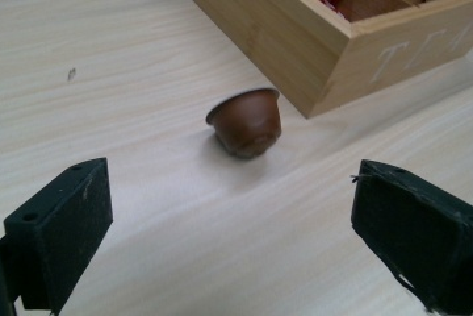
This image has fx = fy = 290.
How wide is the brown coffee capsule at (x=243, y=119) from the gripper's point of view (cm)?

4.5 centimeters

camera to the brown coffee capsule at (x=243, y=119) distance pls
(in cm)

18.1 centimeters

